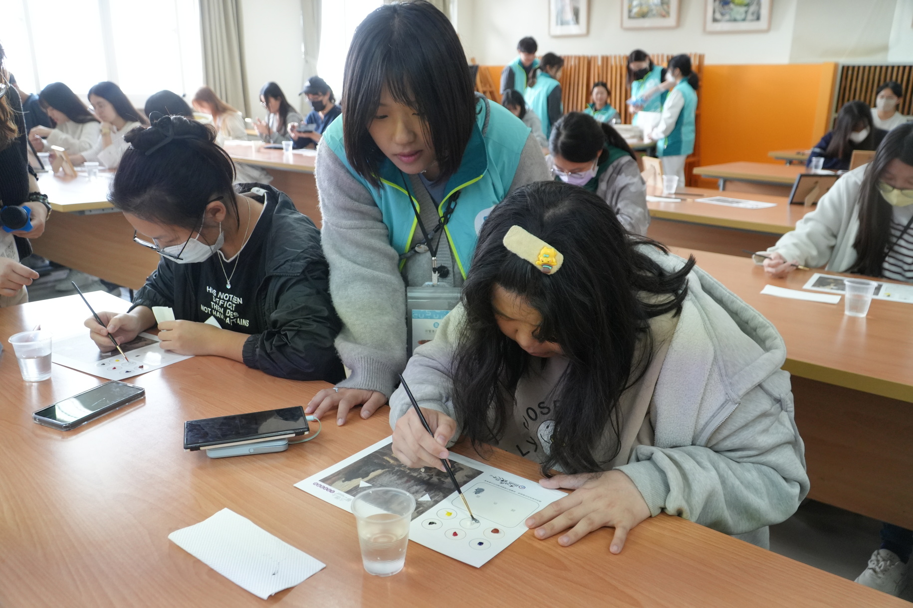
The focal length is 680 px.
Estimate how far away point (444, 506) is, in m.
0.919
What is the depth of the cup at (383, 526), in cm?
76.3
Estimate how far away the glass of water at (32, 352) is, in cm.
124.9
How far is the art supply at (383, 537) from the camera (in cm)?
76.3
